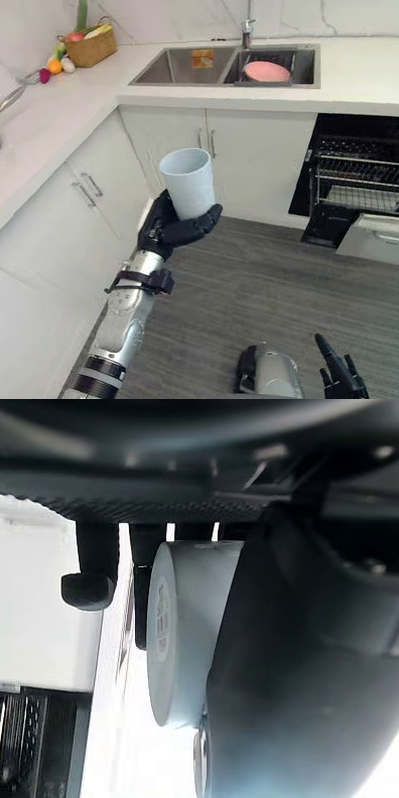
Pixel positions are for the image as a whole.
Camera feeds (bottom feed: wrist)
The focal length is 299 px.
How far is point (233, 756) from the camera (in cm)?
6.5
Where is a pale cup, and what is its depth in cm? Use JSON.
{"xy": [182, 644], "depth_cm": 7.9}
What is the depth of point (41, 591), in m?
0.703
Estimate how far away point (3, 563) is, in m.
0.696
